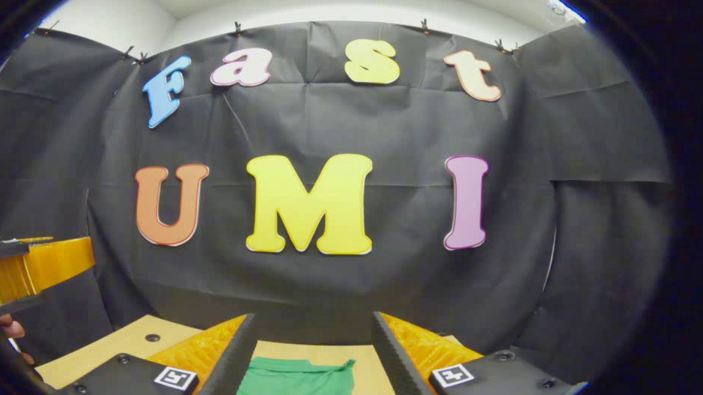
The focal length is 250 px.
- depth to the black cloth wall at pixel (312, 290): 24.1 inches
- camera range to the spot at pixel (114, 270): 19.2 inches
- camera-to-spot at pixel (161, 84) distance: 23.8 inches
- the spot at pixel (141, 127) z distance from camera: 22.3 inches
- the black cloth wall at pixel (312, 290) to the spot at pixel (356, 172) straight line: 15.3 inches
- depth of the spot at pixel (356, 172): 26.4 inches
